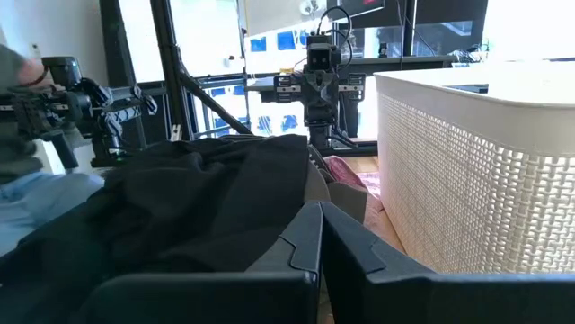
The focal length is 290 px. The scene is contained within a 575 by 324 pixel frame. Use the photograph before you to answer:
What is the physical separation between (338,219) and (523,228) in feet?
0.474

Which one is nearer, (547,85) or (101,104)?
(547,85)

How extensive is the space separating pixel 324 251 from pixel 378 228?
36.2 centimetres

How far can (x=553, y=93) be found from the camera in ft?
1.319

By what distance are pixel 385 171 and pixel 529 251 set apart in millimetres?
274

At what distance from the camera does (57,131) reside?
546 millimetres

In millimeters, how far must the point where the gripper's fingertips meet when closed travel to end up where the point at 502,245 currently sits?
142

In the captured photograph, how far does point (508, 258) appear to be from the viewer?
0.175 m

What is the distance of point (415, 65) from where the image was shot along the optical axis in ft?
3.970

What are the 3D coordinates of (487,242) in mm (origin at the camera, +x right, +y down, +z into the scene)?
(128, 52, 188)

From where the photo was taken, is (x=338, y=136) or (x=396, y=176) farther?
(x=338, y=136)

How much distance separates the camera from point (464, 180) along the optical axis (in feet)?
0.676

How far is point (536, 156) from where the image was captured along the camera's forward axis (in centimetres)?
15.0

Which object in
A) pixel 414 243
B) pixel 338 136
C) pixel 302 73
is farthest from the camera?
pixel 338 136

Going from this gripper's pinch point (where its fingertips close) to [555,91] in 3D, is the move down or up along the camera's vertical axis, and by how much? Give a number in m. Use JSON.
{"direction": "up", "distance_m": 0.118}

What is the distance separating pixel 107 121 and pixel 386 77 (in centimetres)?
78.9

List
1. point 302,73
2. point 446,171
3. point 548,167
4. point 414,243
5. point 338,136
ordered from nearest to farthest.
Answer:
1. point 548,167
2. point 446,171
3. point 414,243
4. point 302,73
5. point 338,136

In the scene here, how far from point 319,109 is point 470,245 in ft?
1.768

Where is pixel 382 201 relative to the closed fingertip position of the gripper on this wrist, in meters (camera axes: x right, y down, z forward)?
(0.141, 0.044, 0.374)

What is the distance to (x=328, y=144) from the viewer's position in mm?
763

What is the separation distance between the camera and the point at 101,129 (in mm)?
818

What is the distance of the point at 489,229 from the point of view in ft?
0.609

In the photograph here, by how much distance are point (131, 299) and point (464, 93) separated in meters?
0.214

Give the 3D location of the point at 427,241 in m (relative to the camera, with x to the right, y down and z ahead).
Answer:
(0.135, 0.077, 0.287)

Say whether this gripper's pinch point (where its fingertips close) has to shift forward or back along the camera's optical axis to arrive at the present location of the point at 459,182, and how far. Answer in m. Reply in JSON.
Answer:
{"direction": "forward", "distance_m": 0.106}

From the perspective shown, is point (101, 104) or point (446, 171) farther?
point (101, 104)

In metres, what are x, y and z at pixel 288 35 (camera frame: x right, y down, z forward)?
(-0.020, -1.477, 3.369)
